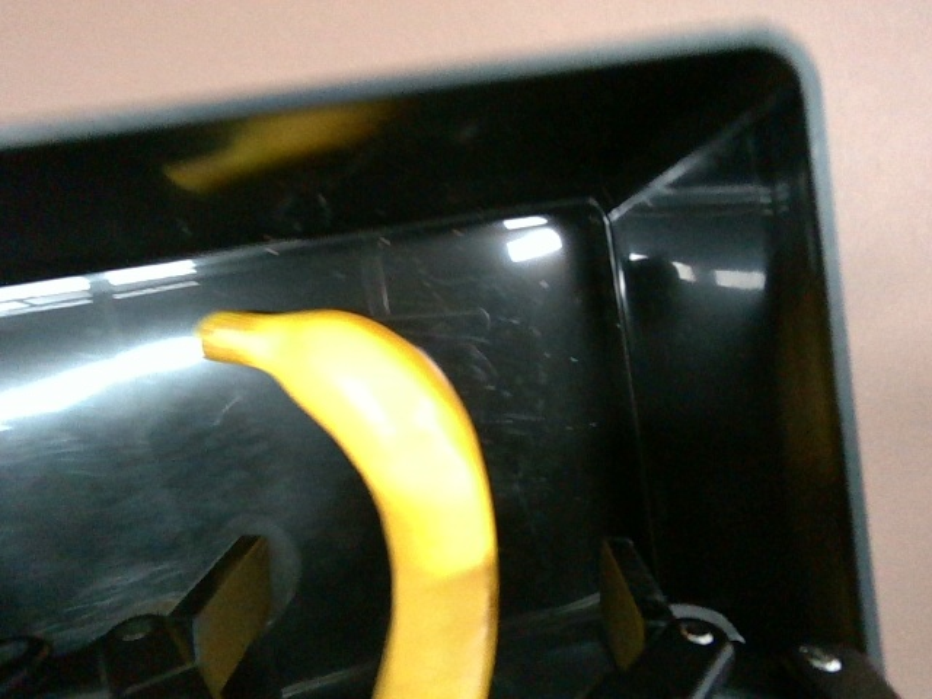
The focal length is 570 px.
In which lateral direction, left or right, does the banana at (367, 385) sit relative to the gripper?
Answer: left
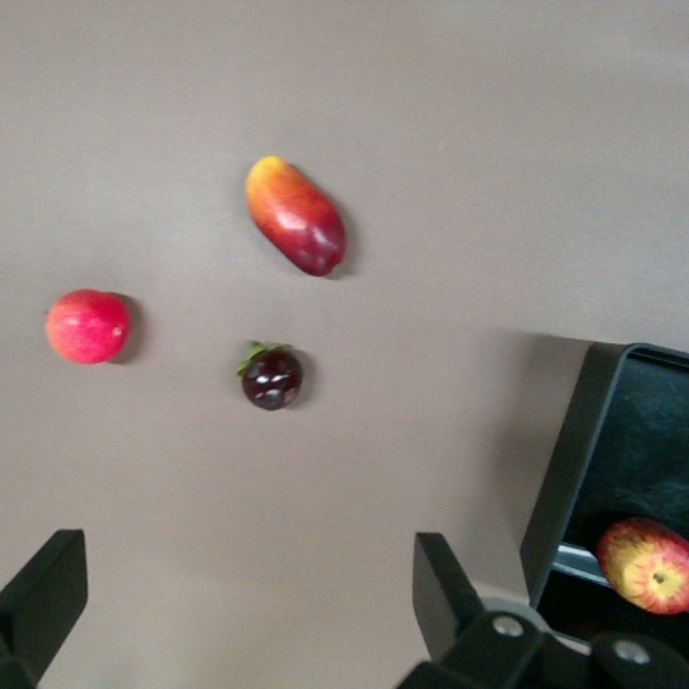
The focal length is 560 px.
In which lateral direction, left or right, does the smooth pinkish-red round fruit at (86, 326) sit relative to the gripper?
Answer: left
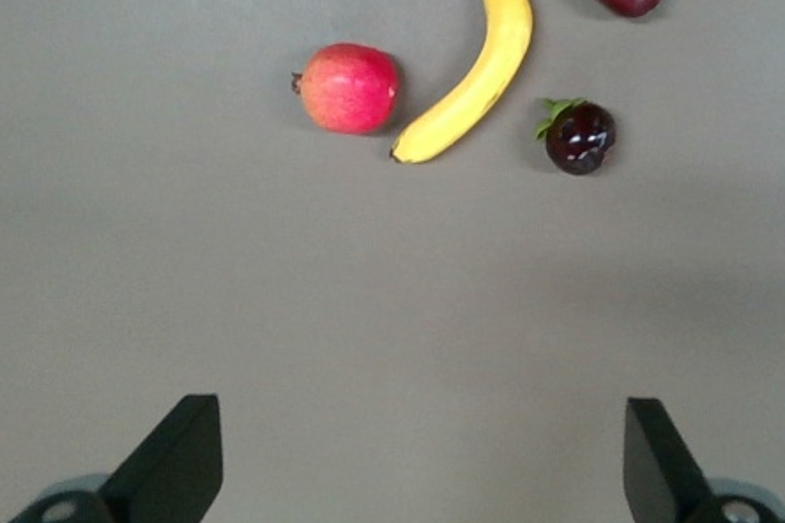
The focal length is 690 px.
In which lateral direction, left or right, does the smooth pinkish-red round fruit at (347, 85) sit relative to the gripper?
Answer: left
